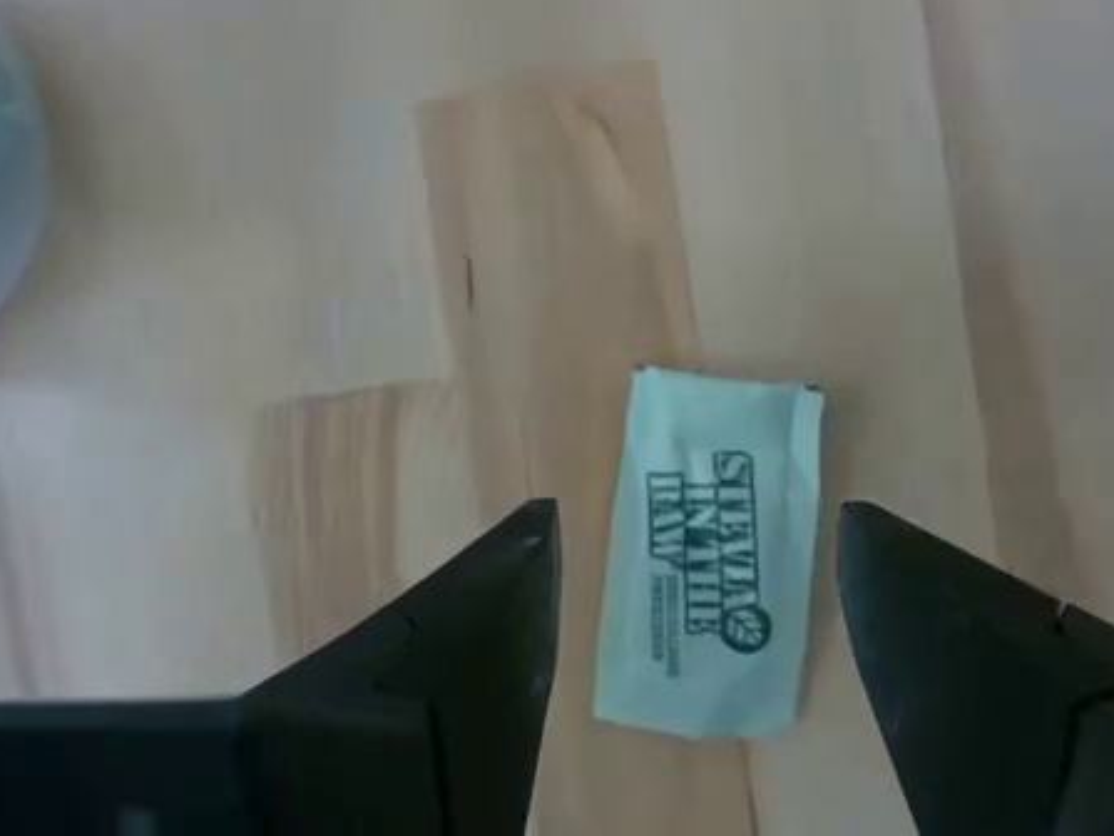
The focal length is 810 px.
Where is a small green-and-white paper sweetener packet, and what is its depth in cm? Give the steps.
Position in the image: (717, 486)
Opposite edges: (692, 737), (730, 381)
Size in the image = √((730 - 692)² + (737 - 381)²) = 358 px
Real size ≈ 6.2 cm
Depth = focal length · real size / size in the image = 810 · 6.2 / 358 = 14.0 cm
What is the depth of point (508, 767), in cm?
7.9
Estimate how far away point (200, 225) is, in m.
0.148
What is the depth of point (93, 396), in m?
0.153
